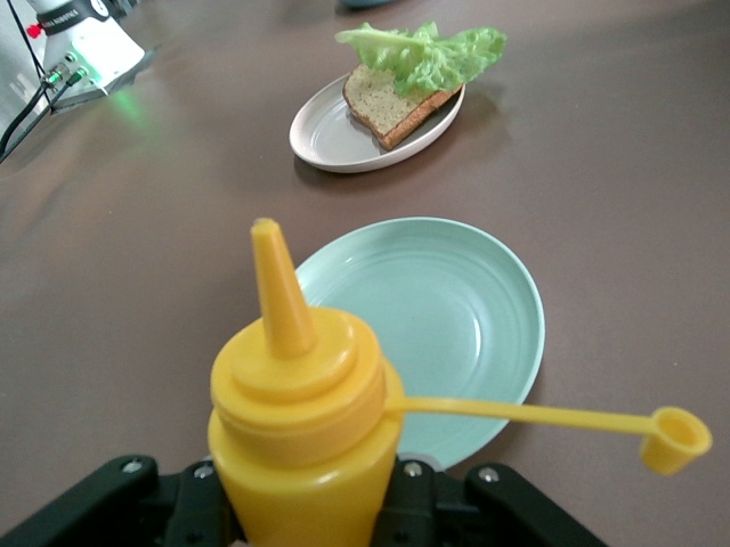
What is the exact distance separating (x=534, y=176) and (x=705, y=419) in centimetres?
21.9

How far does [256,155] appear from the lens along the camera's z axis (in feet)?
1.791

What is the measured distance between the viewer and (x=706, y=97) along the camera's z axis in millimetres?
365

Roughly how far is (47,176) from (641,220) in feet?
2.793

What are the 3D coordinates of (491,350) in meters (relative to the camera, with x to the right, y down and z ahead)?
(0.077, 0.047, 0.277)

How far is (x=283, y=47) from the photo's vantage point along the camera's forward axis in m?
0.753

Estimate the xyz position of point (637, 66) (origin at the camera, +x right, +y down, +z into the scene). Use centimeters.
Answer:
(25.8, -20.1, 41.9)

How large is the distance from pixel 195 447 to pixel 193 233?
251 millimetres

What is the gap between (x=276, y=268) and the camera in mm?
90

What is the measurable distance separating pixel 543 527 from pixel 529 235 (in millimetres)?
271

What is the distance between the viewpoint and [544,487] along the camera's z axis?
229 mm

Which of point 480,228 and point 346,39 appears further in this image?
point 346,39

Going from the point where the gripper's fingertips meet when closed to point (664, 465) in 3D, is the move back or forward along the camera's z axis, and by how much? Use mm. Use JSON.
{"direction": "forward", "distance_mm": 34}

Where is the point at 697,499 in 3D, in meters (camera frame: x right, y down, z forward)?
(0.156, 0.106, 0.207)

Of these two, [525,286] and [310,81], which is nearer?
[525,286]

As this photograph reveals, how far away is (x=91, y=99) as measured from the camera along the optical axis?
3.026 feet

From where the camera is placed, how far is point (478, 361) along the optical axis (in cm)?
27.6

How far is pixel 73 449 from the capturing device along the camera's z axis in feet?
1.136

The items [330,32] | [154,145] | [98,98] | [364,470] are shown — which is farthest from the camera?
[98,98]

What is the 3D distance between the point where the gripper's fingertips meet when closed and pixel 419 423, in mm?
112

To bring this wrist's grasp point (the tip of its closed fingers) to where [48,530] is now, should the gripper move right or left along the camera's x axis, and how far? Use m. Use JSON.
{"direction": "left", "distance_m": 0.051}

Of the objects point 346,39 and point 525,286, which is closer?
point 525,286

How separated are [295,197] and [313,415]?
1.297 ft

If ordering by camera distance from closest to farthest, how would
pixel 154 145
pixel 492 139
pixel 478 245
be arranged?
pixel 478 245 < pixel 492 139 < pixel 154 145

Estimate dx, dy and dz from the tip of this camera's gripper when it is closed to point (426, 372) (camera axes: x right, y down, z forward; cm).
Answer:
(4.8, 0.3, 12.1)

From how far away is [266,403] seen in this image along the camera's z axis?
91 mm

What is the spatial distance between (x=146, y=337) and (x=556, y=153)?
40.1 centimetres
